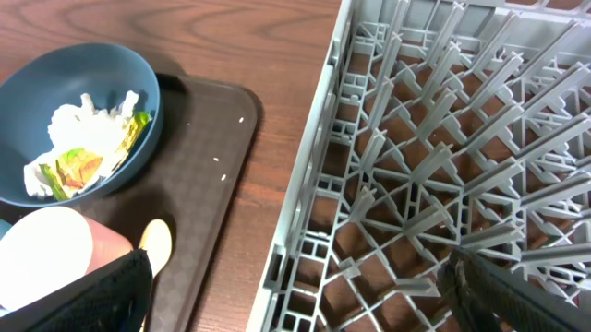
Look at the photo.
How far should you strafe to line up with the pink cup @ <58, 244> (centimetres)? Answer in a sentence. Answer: The side-to-side move that centers the gripper on the pink cup @ <58, 244> is 18.0 centimetres to the left.
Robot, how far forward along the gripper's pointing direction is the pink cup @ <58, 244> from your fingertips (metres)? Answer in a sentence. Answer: Looking down the gripper's axis, the fingertips are behind the pink cup @ <58, 244> by 0.108 metres.
